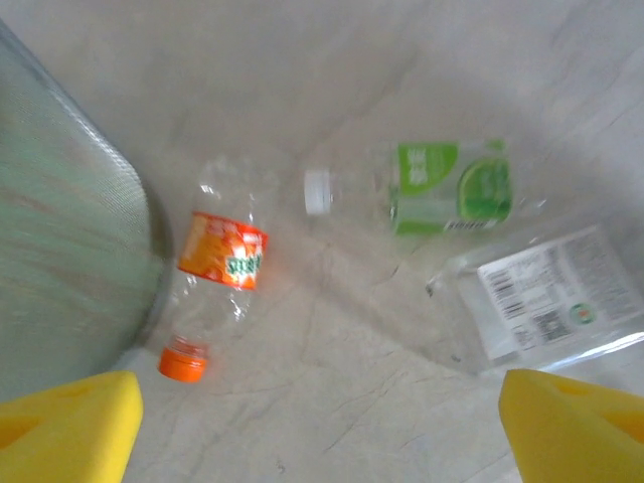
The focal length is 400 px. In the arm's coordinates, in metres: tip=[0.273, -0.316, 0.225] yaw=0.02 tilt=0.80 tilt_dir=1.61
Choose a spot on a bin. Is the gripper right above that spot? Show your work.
Bin: at (59, 230)
Going straight down, the gripper lands at: (324, 386)
Gap right in the image: about -0.115 m
Gap up in the image: about 0.066 m
Image right, in the arm's axes = (cos(yaw), sin(yaw)) = (cos(0.02), sin(0.02)) = (1.000, 0.020)
Image up, in the arm's axes = (-sin(yaw), cos(yaw)) = (-0.020, 1.000)
Move = gap right * image right + gap up * image up = -0.115 * (1.000, 0.020) + 0.066 * (-0.020, 1.000) = (-0.116, 0.064) m
Target = tip + move = (0.273, -0.316) + (-0.116, 0.064) = (0.157, -0.252) m
Length of the move = sqrt((-0.116)^2 + 0.064^2) = 0.132 m
Lined up (within 0.02 m)? 0.132 >= 0.02, so no
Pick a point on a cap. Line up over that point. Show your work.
Cap: at (182, 359)
Going straight down, the gripper lands at: (324, 386)
Gap right in the image: about -0.093 m
Gap up in the image: about 0.018 m
Image right, in the arm's axes = (cos(yaw), sin(yaw)) = (cos(0.02), sin(0.02)) = (1.000, 0.020)
Image up, in the arm's axes = (-sin(yaw), cos(yaw)) = (-0.020, 1.000)
Move = gap right * image right + gap up * image up = -0.093 * (1.000, 0.020) + 0.018 * (-0.020, 1.000) = (-0.093, 0.016) m
Target = tip + move = (0.273, -0.316) + (-0.093, 0.016) = (0.180, -0.300) m
Length of the move = sqrt((-0.093)^2 + 0.016^2) = 0.094 m
Lined up before moving (within 0.02 m)? 0.094 >= 0.02, so no
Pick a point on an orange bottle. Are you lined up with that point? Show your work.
Orange bottle: at (221, 252)
Going straight down, the gripper lands at: (324, 386)
Gap right in the image: about -0.063 m
Gap up in the image: about 0.082 m
Image right, in the arm's axes = (cos(yaw), sin(yaw)) = (cos(0.02), sin(0.02)) = (1.000, 0.020)
Image up, in the arm's axes = (-sin(yaw), cos(yaw)) = (-0.020, 1.000)
Move = gap right * image right + gap up * image up = -0.063 * (1.000, 0.020) + 0.082 * (-0.020, 1.000) = (-0.065, 0.081) m
Target = tip + move = (0.273, -0.316) + (-0.065, 0.081) = (0.208, -0.235) m
Length of the move = sqrt((-0.065)^2 + 0.081^2) = 0.104 m
Lined up (within 0.02 m)? 0.104 >= 0.02, so no
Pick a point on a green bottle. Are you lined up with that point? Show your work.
Green bottle: at (442, 186)
Going straight down, the gripper lands at: (324, 386)
Gap right in the image: about 0.079 m
Gap up in the image: about 0.122 m
Image right, in the arm's axes = (cos(yaw), sin(yaw)) = (cos(0.02), sin(0.02)) = (1.000, 0.020)
Image up, in the arm's axes = (-sin(yaw), cos(yaw)) = (-0.020, 1.000)
Move = gap right * image right + gap up * image up = 0.079 * (1.000, 0.020) + 0.122 * (-0.020, 1.000) = (0.077, 0.124) m
Target = tip + move = (0.273, -0.316) + (0.077, 0.124) = (0.350, -0.192) m
Length of the move = sqrt(0.077^2 + 0.124^2) = 0.146 m
Lined up (within 0.02 m)? 0.146 >= 0.02, so no
